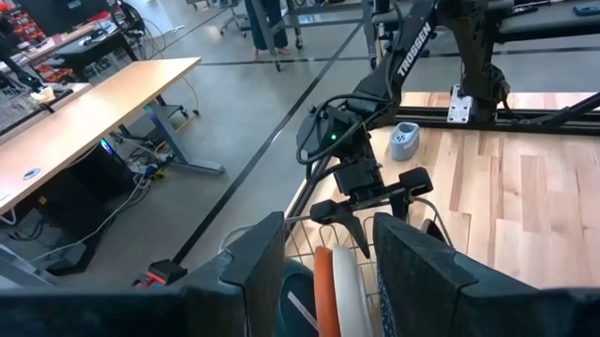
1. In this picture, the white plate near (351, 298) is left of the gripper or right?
Right
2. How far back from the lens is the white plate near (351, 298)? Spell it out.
Thirty-seven centimetres
